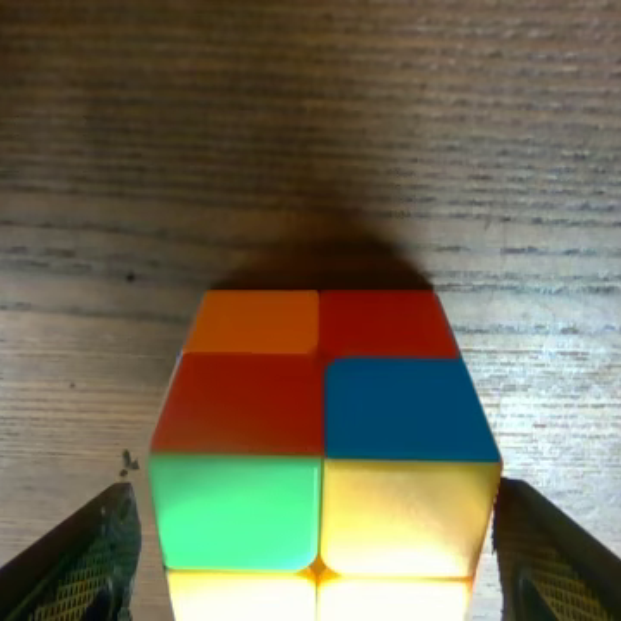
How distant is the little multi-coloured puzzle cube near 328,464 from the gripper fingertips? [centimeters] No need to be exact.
around 2 cm

